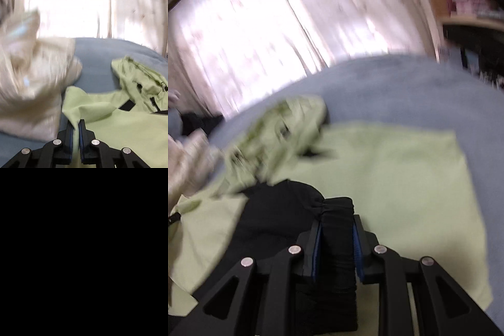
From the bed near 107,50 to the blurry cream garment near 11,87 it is 54.8 centimetres.
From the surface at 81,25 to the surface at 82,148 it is 112.4 centimetres.
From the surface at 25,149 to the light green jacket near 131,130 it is 18.5 centimetres.
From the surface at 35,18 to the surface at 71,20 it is 90.3 centimetres.
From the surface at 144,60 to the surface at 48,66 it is 58.3 centimetres.
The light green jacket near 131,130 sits 16.9 centimetres from the camera.
